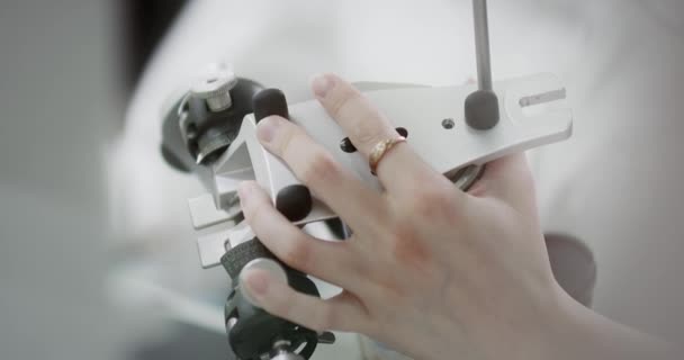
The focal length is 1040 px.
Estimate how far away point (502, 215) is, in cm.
43.7
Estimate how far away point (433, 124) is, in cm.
45.5
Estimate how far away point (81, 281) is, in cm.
56.0
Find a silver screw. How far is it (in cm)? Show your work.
Location: (216, 89)
Edges: (200, 98), (235, 77)
Span in the image = √((235 - 200)² + (98 - 77)²) = 41 px
Real span ≈ 2.0 cm
Distance = focal length × real span / span in the image = 1040 × 2.0 / 41 = 50.7 cm
